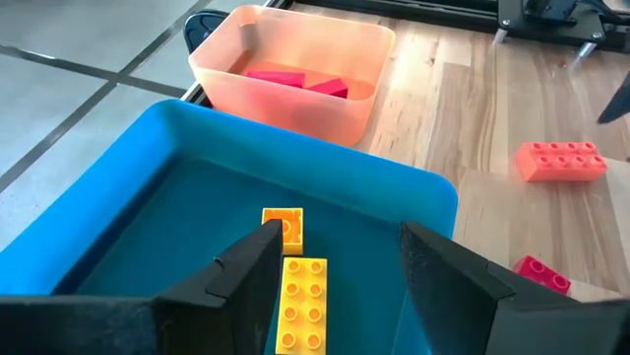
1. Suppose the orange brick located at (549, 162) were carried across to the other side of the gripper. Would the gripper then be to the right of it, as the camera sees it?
Yes.
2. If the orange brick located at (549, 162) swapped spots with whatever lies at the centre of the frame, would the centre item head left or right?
Right.
